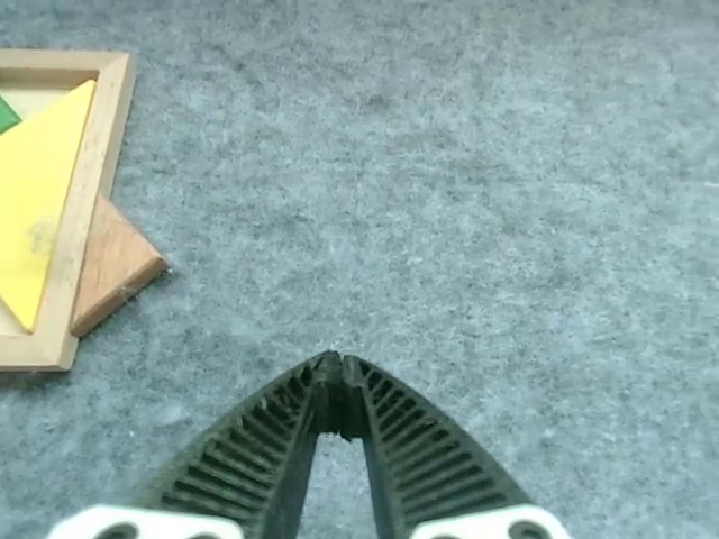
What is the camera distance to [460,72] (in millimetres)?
209

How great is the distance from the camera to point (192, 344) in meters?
0.162

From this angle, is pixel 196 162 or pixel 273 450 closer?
pixel 273 450

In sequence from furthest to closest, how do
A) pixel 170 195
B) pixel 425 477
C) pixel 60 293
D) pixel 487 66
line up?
pixel 487 66, pixel 170 195, pixel 60 293, pixel 425 477

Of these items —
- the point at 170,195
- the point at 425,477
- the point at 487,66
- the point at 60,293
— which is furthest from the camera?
the point at 487,66

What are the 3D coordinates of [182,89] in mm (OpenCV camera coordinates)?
(-75, -71, 200)

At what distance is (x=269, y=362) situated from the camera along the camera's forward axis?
16.0 centimetres

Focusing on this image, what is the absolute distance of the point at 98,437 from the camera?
150mm

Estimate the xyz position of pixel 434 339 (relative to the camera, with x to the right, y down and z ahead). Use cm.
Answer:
(2.0, 2.3, 16.6)

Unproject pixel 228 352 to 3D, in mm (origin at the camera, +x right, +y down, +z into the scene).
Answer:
(-46, 26, 161)

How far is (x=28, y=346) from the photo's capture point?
150mm

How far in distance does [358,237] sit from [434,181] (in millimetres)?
37

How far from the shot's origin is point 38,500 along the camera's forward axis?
5.62 inches

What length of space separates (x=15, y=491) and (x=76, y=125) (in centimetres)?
12.0

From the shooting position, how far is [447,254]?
178mm

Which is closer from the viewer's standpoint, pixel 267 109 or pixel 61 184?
pixel 61 184

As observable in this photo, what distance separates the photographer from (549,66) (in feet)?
0.698

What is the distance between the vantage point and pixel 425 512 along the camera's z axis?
0.078m

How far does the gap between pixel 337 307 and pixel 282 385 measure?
0.062 meters

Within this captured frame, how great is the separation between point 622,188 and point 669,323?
2.10 inches

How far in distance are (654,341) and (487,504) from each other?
0.118 meters

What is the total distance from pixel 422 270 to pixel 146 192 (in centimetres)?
10.2

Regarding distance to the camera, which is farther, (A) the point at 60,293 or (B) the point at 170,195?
(B) the point at 170,195
